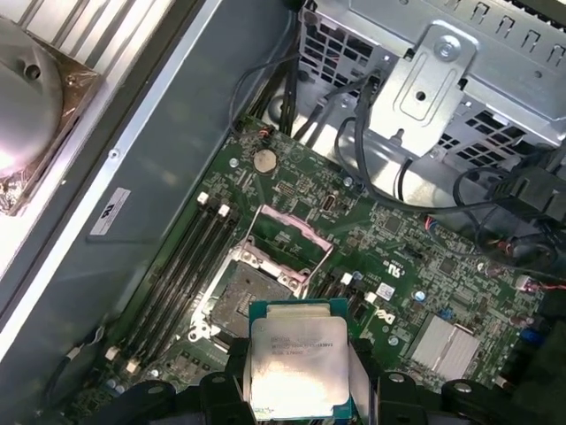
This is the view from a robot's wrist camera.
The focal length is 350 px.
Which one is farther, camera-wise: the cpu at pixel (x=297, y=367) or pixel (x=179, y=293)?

pixel (x=179, y=293)

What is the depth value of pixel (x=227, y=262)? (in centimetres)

30.0 centimetres

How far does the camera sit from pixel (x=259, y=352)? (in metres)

0.154 metres

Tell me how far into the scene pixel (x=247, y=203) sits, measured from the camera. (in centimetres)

30.6 centimetres

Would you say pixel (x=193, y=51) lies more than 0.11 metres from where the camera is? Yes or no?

yes

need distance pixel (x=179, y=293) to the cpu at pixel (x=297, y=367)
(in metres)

0.173 metres

